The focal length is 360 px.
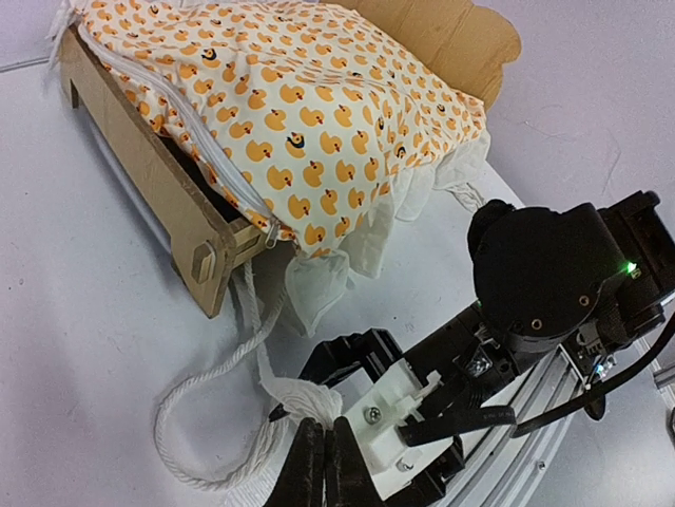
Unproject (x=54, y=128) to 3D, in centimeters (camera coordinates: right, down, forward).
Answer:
(-32.1, -14.0, 32.0)

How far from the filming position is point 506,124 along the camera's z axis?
0.65 metres

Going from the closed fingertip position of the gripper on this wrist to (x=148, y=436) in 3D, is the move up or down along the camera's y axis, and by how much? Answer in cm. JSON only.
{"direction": "down", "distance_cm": 8.2}

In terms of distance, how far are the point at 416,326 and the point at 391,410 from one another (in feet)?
0.75

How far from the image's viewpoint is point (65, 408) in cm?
19.4

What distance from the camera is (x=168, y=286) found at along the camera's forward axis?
0.28 meters

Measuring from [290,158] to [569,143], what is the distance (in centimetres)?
61.2

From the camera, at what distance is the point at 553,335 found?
0.374 ft

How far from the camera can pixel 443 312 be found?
0.39 meters

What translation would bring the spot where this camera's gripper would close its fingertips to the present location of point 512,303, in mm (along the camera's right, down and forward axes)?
(71, -31, 32)

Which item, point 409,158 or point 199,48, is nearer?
point 199,48

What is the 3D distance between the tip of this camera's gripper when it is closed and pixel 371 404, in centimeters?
5.5

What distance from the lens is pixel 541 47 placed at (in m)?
0.54

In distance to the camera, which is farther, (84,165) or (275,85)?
(84,165)

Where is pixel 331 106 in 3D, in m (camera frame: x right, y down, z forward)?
(0.002, -0.097, 0.234)

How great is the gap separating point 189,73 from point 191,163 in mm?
74

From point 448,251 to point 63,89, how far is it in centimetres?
55.4

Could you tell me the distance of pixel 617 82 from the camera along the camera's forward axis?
454mm

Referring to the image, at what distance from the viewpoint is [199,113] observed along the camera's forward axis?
0.789ft

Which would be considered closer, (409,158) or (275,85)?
(275,85)

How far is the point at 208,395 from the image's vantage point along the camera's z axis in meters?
0.25

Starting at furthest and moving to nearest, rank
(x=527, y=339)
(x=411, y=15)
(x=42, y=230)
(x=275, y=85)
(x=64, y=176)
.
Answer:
(x=411, y=15)
(x=64, y=176)
(x=42, y=230)
(x=275, y=85)
(x=527, y=339)

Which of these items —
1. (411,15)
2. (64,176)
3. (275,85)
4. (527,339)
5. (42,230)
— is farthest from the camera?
(411,15)

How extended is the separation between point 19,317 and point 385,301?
0.34m

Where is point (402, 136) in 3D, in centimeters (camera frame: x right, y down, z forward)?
(7.0, -10.5, 32.7)

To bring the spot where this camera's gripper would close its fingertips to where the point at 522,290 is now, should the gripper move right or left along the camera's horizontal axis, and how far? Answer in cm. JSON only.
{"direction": "right", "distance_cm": 7.6}

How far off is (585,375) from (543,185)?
15.33 inches
